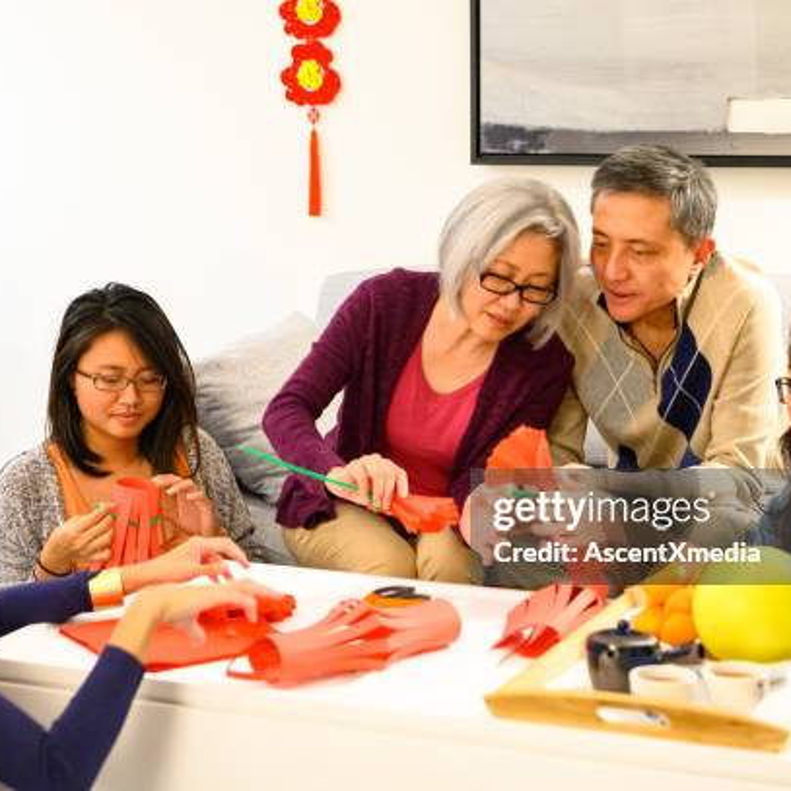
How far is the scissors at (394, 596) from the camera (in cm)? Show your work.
Edges: (364, 598), (431, 598)
Real span across the line of sight: about 8.8 cm
Span in pixels = 431 - 364 = 67 px
Focal length: about 1750 px
Distance = focal length * real span / span in pixels = 1750 * 8.8 / 67 = 229.9 cm
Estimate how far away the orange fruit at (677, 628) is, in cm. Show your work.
Edges: (658, 634), (697, 634)
Real span across the line of sight: about 4.4 cm
Span in pixels = 697 - 658 = 39 px
Distance = focal length * real span / span in pixels = 1750 * 4.4 / 39 = 197.4 cm
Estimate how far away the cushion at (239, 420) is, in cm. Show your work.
Edges: (298, 312), (255, 496)
Real span across the line of sight: about 38.5 cm
Span in pixels = sqrt((298 - 255)^2 + (496 - 312)^2) = 189 px
Distance = focal length * real span / span in pixels = 1750 * 38.5 / 189 = 356.5 cm
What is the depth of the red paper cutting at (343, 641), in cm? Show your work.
Edges: (228, 669), (460, 623)
Real span across the line of sight: about 27.5 cm
Span in pixels = sqrt((460 - 228)^2 + (669 - 623)^2) = 237 px
Distance = focal length * real span / span in pixels = 1750 * 27.5 / 237 = 203.1 cm
